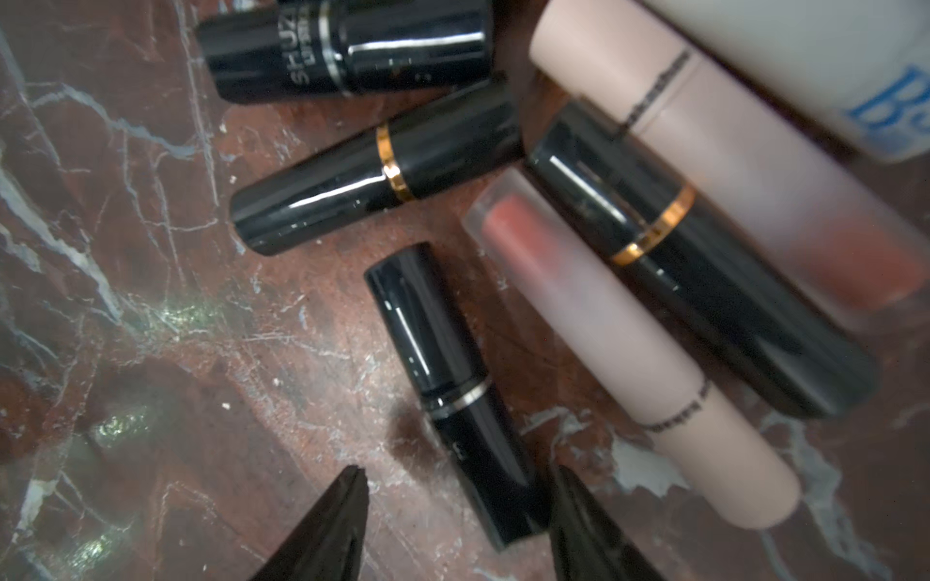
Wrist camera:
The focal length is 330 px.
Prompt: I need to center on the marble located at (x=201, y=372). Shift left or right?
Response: left

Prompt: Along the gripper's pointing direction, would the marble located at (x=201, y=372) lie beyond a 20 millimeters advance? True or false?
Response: true

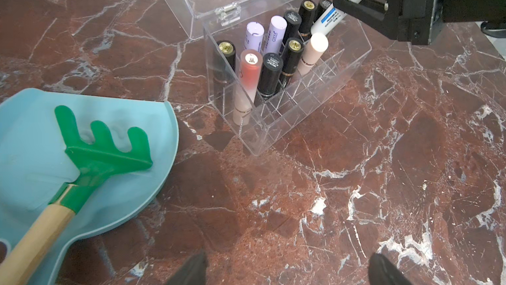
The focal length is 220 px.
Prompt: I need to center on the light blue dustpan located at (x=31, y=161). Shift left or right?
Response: left

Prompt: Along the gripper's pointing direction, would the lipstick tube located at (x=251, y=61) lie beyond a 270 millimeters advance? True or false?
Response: false

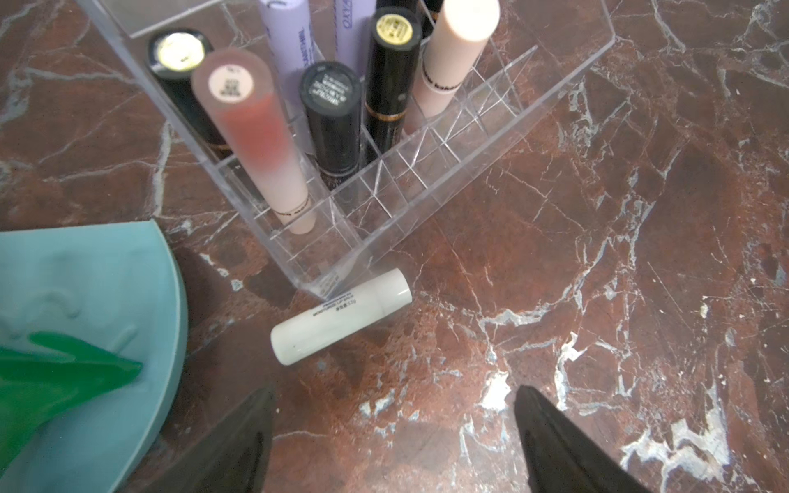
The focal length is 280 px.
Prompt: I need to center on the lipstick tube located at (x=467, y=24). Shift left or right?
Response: right

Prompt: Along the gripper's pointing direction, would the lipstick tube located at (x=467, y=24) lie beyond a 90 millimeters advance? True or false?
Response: false

